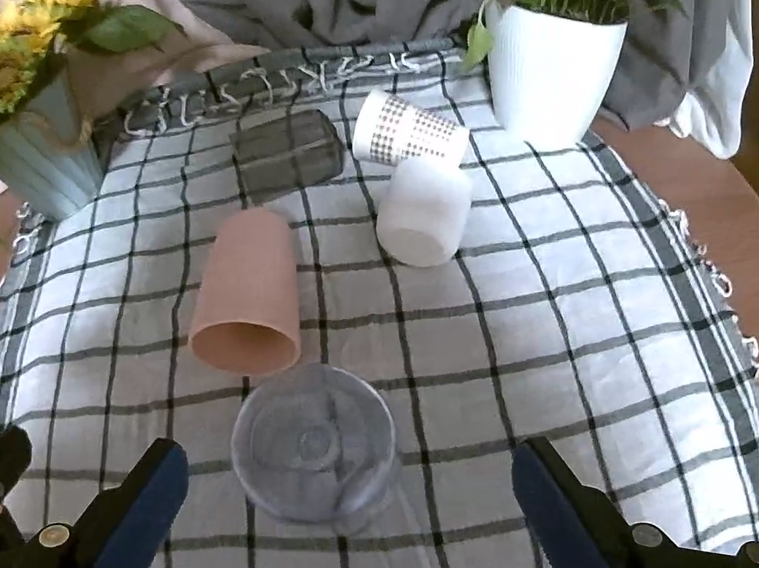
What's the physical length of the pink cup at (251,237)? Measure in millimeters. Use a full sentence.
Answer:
End to end, the pink cup at (251,237) spans about 119mm.
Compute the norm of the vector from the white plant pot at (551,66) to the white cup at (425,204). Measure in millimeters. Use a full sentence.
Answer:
Measured in 3D, the distance from the white plant pot at (551,66) to the white cup at (425,204) is 194mm.
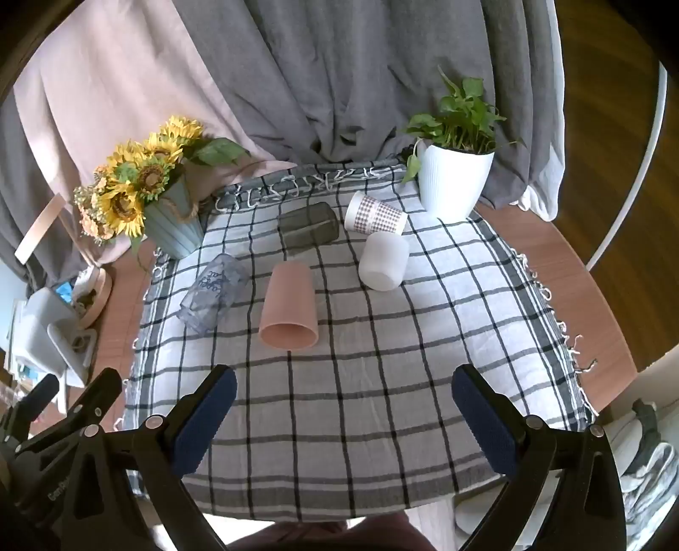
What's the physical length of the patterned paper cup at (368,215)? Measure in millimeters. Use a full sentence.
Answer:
End to end, the patterned paper cup at (368,215) spans about 95mm.
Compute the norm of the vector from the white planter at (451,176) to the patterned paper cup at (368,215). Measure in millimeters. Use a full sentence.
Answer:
Measured in 3D, the distance from the white planter at (451,176) to the patterned paper cup at (368,215) is 156mm.
